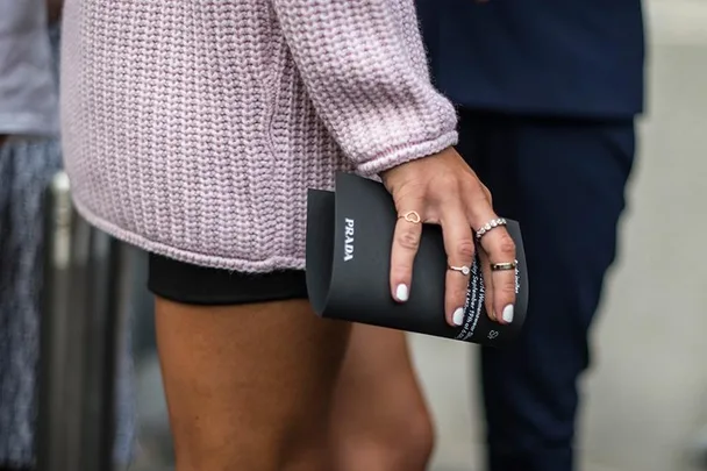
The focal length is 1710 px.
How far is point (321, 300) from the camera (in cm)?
169.0
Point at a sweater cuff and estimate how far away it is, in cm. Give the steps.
Location: (407, 154)
Endpoints: (358, 171), (458, 136)
Span in the image = √((458 - 358)² + (171 - 136)²) = 106 px
Actual span ≈ 10.4 cm
Depth = focal length × actual span / span in the image = 1710 × 10.4 / 106 = 167.8 cm
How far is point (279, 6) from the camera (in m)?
1.667
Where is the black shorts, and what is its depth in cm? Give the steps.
Location: (221, 284)
Endpoints: (148, 279), (306, 290)
Span in the image = √((306 - 148)² + (290 - 279)²) = 158 px
Actual span ≈ 16.7 cm
Depth = focal length × actual span / span in the image = 1710 × 16.7 / 158 = 180.7 cm
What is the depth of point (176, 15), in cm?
172.3
